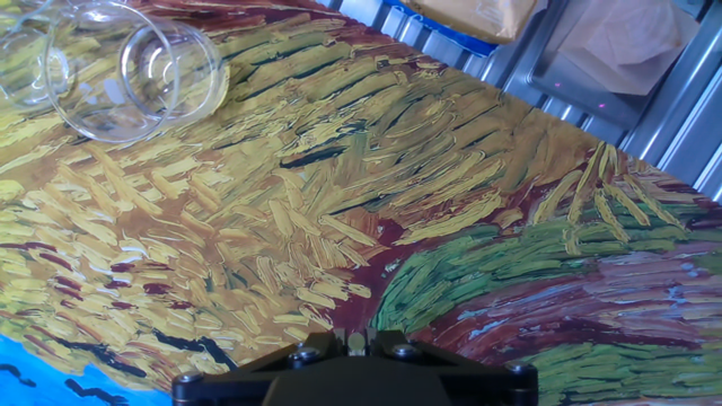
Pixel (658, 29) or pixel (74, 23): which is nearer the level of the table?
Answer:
pixel (74, 23)
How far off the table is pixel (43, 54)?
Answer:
0.017 m
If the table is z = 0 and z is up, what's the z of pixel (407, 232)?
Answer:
0.000 m
